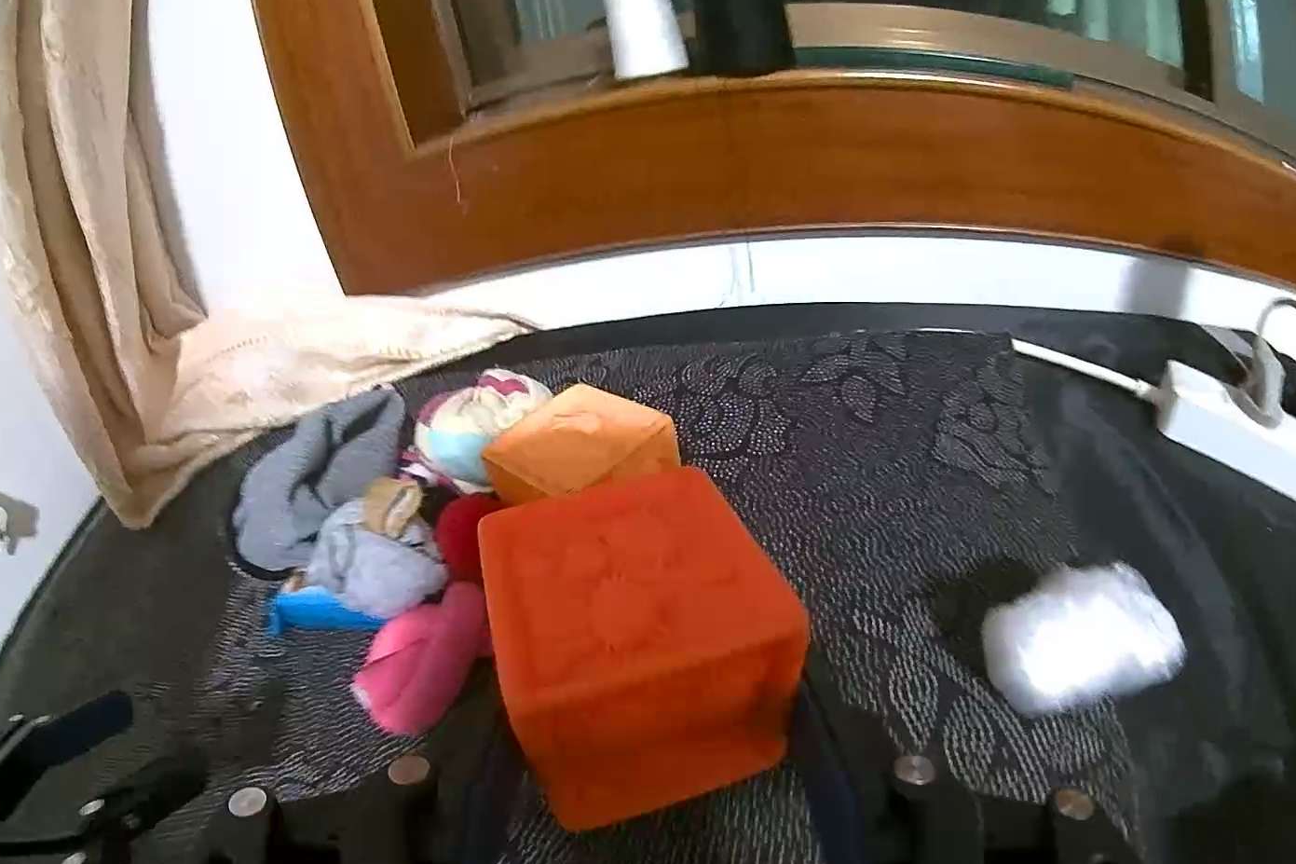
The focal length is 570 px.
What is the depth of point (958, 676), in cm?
16.3
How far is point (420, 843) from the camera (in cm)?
6.3
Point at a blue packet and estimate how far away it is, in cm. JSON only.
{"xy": [317, 613], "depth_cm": 21.6}
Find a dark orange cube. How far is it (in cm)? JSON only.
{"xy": [643, 640], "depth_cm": 9.2}
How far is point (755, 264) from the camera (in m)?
0.363
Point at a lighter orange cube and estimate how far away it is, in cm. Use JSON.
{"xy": [582, 440], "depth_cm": 20.5}
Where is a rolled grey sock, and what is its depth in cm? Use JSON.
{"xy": [372, 561], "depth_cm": 17.5}
